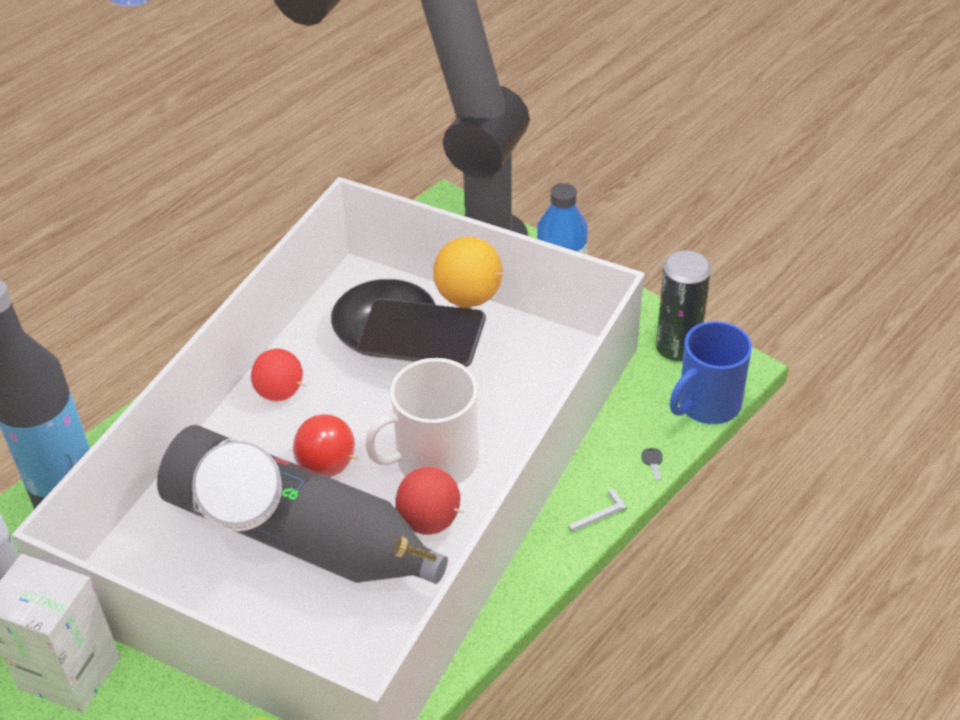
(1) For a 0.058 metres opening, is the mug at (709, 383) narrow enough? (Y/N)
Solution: N
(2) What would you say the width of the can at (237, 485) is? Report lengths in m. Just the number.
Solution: 0.08
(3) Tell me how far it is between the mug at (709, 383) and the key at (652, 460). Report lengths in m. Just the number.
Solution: 0.10
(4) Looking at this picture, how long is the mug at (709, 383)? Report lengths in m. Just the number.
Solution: 0.11
